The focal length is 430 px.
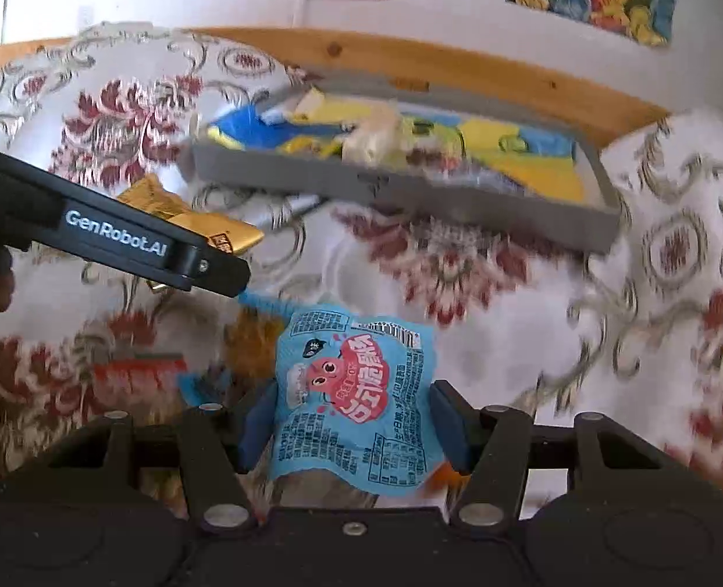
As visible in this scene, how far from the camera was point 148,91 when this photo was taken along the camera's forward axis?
393 mm

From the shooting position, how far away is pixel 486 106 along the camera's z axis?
475 millimetres

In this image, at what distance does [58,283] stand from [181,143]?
7.31 inches

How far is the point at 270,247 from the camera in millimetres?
285

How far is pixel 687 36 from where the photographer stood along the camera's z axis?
38.7cm

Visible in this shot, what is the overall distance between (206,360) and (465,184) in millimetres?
199

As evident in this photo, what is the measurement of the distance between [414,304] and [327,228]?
0.087 metres

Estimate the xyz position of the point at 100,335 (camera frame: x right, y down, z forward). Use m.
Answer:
(-0.165, 0.027, 0.240)

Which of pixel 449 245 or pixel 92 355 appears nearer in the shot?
pixel 92 355

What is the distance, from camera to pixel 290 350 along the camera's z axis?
0.146 meters

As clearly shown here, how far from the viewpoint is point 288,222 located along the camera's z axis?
31.4 cm

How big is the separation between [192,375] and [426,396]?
0.152 metres

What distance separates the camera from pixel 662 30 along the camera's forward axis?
0.400 meters

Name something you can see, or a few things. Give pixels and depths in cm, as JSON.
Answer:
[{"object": "blue snack packet", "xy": [355, 401], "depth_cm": 13.1}]

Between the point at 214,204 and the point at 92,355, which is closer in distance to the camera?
the point at 92,355

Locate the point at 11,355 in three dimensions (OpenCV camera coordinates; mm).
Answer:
(-220, 41, 206)

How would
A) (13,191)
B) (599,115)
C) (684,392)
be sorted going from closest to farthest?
(13,191) < (684,392) < (599,115)

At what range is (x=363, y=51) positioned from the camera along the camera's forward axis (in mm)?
497
